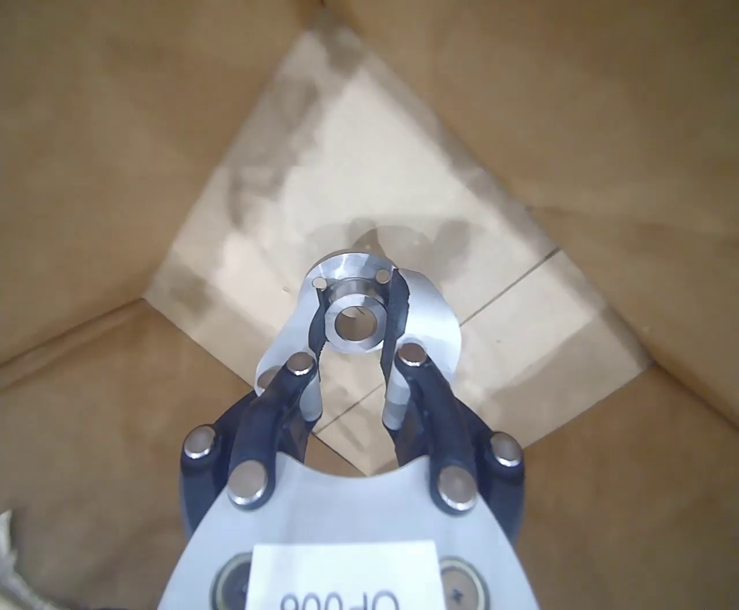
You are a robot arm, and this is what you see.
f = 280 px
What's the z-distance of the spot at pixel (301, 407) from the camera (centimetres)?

8

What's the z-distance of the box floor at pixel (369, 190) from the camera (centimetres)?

16

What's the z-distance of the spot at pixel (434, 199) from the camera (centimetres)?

16

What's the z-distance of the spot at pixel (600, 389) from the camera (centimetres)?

17

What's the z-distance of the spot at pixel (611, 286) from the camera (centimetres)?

13

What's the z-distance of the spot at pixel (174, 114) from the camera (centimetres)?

11

